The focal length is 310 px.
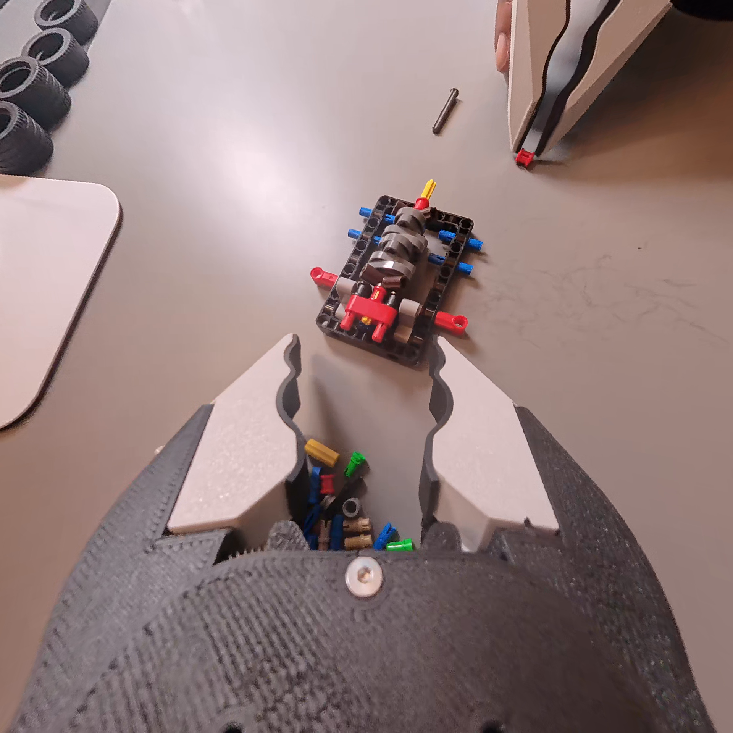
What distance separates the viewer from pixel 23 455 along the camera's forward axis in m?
0.168

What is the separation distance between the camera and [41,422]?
0.172 meters

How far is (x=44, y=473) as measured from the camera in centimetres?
16.4

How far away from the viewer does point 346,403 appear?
6.20 inches

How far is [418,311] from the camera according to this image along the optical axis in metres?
0.144

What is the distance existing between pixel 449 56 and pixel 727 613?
1.088 ft

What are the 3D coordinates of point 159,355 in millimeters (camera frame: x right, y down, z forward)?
(-118, -6, 176)

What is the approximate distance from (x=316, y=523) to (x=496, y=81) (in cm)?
28.6

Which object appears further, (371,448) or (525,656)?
(371,448)

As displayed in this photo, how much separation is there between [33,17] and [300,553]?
0.498m

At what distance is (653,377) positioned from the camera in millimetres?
145

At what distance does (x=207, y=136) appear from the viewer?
0.707 feet

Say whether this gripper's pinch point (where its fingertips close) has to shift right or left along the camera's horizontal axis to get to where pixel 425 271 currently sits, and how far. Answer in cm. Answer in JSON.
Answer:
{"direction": "right", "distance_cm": 3.3}

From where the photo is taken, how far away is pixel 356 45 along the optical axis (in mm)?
222

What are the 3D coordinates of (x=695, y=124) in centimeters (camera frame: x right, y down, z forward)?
(18.8, -13.8, 17.6)

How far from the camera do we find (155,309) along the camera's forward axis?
0.184 meters

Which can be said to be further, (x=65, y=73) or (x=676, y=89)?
(x=65, y=73)

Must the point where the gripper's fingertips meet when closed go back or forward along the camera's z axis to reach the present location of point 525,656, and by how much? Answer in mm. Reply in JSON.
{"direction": "back", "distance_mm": 110}

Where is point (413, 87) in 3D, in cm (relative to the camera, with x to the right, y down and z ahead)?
(3.1, -18.7, 20.6)

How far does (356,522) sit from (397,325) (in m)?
0.093

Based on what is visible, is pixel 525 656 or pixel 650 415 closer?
pixel 525 656

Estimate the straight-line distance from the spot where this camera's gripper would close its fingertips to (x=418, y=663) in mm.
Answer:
124

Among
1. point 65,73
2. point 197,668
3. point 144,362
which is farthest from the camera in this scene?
point 65,73

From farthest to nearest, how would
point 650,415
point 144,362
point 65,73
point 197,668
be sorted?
point 65,73, point 144,362, point 650,415, point 197,668

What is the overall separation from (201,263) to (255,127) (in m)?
0.108

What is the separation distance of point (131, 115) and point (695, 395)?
392mm

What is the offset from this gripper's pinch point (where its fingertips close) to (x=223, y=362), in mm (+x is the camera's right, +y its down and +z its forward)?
(-79, 12, 18)
